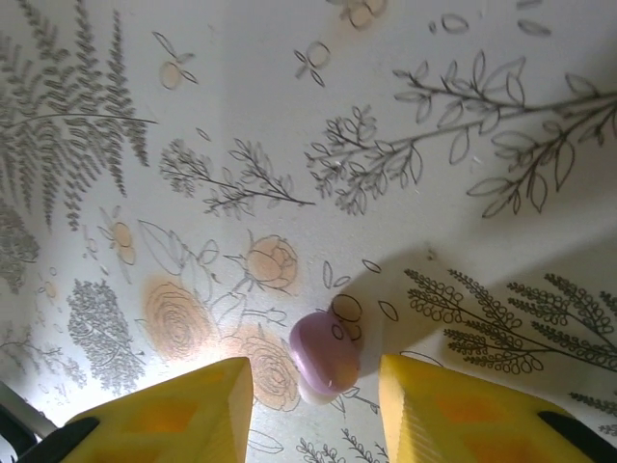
Looking at the spot at pixel (155, 241) and the spot at pixel (155, 406), what sits nearer the lens is the spot at pixel (155, 406).
Of the spot at pixel (321, 425) and the spot at pixel (495, 167), the one farther from the camera is the spot at pixel (321, 425).
Between the spot at pixel (40, 116) and the spot at pixel (256, 168), the more distant from the lens is the spot at pixel (40, 116).
The direct distance between the spot at pixel (40, 116) and the spot at pixel (256, 168) works out to 0.118 m.
Measured from the camera, the spot at pixel (185, 179) is 0.122 m away.
distance from the spot at pixel (185, 179) to the spot at pixel (155, 406) is roughly 0.073 m
